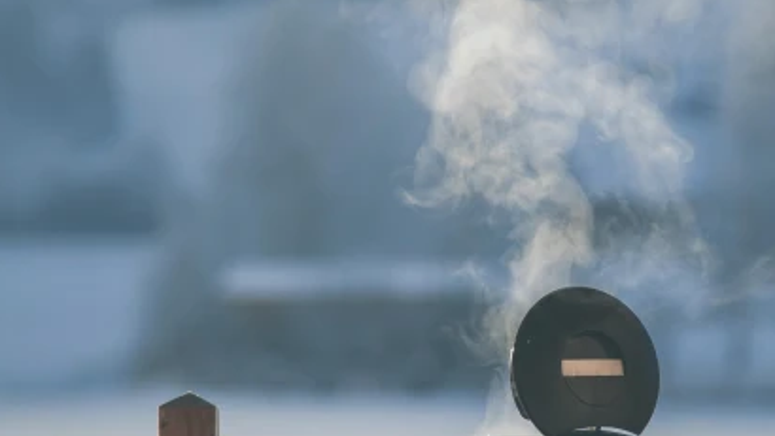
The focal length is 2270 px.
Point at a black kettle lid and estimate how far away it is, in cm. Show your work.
Location: (585, 363)
Edge pixels: (522, 323), (653, 410)
Apparent size = √((653 - 522)² + (410 - 323)²) = 157 px
Actual size ≈ 12.0 cm
Depth = focal length · actual size / apparent size = 2270 · 12.0 / 157 = 173.5 cm
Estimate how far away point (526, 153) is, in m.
2.231
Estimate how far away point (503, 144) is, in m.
2.261
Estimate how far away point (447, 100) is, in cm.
234.0
